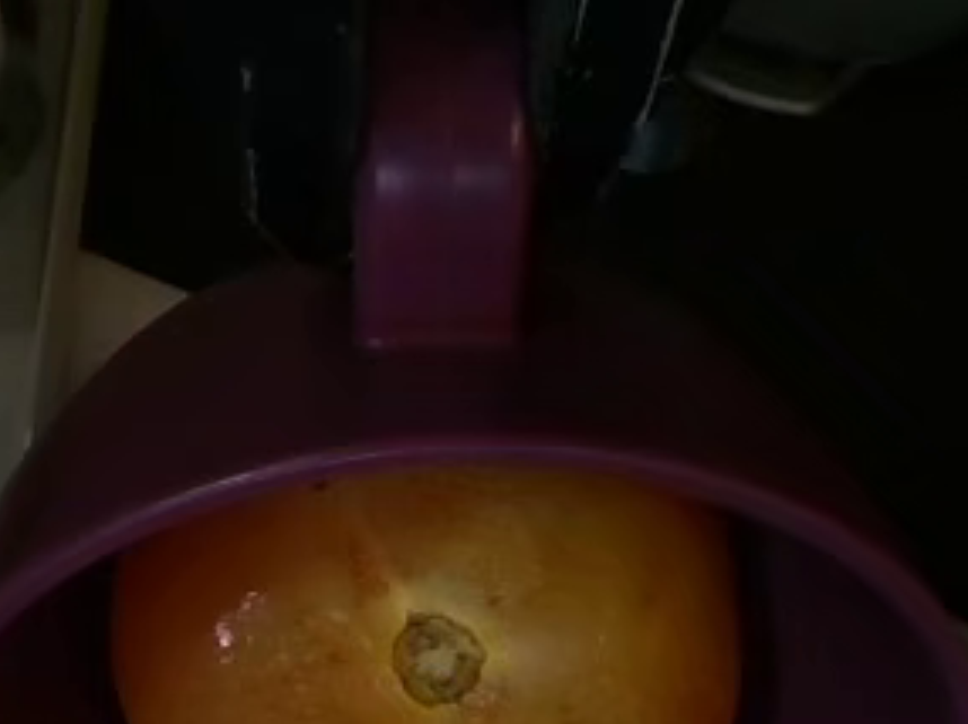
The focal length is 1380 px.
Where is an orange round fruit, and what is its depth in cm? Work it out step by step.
Location: (424, 695)
Edges: (126, 719), (735, 695)
Apparent size = sqrt((735 - 126)^2 + (719 - 695)^2) = 609 px
True size ≈ 5.4 cm
Depth = focal length * true size / apparent size = 1380 * 5.4 / 609 = 12.2 cm
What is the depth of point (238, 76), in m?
0.074
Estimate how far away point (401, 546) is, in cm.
11.5
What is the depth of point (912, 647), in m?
0.112
